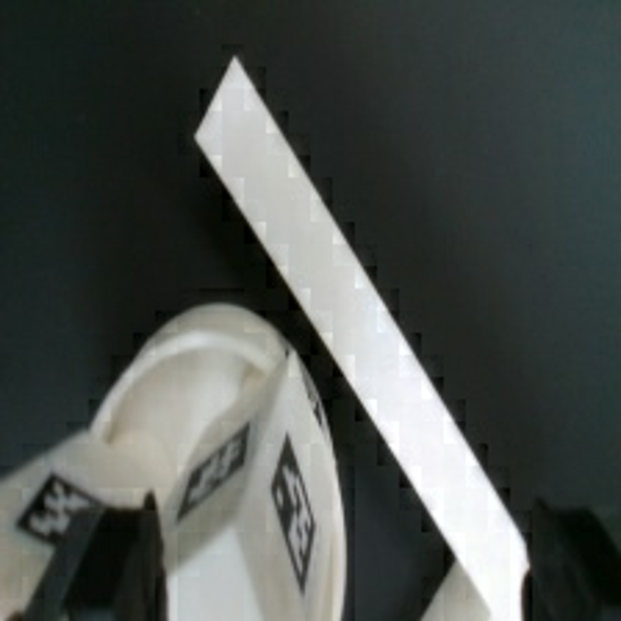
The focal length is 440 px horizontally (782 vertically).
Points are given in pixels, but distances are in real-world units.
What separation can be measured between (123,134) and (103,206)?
0.059 feet

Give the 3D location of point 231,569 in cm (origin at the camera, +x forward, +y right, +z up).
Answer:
(9.6, -1.8, -3.2)

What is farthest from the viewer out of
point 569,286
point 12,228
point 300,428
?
point 569,286

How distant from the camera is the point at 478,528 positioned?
17.1 centimetres

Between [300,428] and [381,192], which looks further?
[381,192]

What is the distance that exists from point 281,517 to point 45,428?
0.120m

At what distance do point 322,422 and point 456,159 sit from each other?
0.084 metres

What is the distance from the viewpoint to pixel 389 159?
0.183 m

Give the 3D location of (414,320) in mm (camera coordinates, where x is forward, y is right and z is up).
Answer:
(191, 43, -4)

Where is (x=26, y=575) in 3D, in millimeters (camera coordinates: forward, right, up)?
(100, -66, -35)

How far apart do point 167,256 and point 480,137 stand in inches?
5.26

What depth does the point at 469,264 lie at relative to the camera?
19.1 centimetres

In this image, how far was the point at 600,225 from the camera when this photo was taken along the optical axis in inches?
7.69

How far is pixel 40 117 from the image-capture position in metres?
0.169

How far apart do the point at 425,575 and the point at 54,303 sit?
17.4cm

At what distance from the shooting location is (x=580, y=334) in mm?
200

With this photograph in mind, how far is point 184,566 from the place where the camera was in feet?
0.312

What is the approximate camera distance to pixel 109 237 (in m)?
0.176

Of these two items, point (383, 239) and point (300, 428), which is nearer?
point (300, 428)

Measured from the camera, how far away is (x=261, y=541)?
10.5 centimetres

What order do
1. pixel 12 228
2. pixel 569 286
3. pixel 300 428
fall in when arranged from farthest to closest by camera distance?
1. pixel 569 286
2. pixel 12 228
3. pixel 300 428

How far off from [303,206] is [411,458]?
0.067 meters
